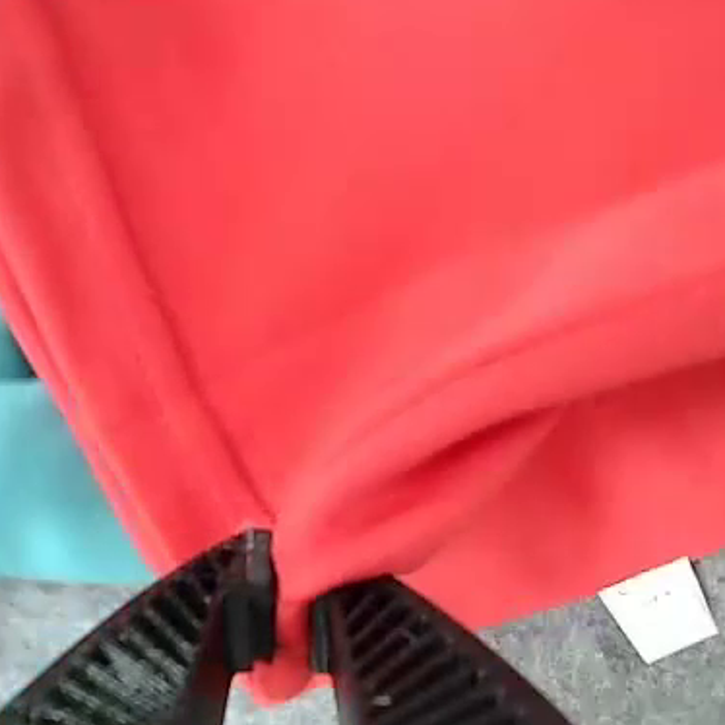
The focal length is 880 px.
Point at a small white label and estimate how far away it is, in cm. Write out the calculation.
Position in the image: (658, 609)
Edge pixels: (621, 630), (706, 591)
Span in pixels = √((706 − 621)² + (630 − 591)²) = 94 px
Real span ≈ 1.7 cm
Distance from the camera = focal length × real span ÷ span in pixels = 880 × 1.7 ÷ 94 = 15.9 cm
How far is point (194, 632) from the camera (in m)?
0.103
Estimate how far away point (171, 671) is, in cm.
9.5
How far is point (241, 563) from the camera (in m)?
0.117
